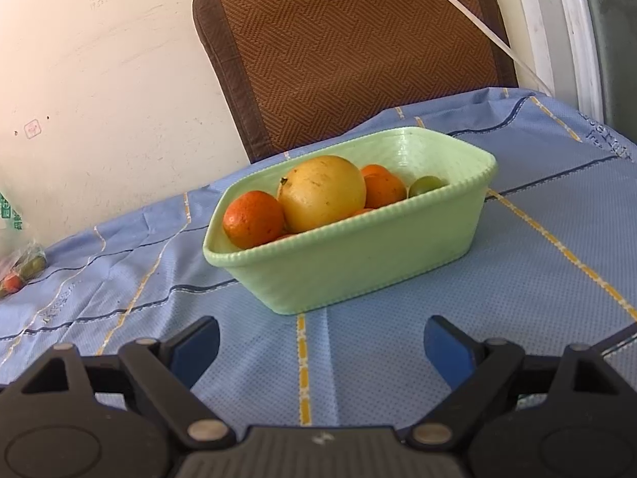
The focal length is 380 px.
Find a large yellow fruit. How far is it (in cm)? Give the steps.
Position in the image: (324, 190)
Opposite edges: (281, 204), (362, 177)
Span in the image = √((362 − 281)² + (204 − 177)²) = 85 px
True span ≈ 5.6 cm
Distance from the camera = focal length × true span ÷ span in the image = 380 × 5.6 ÷ 85 = 25.0 cm
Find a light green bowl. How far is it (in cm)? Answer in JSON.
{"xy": [343, 260], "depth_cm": 19.3}
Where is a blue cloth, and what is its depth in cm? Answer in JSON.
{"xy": [589, 195], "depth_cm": 22.6}
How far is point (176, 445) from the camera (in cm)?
5.6
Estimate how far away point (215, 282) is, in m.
0.284
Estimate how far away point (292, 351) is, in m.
0.190
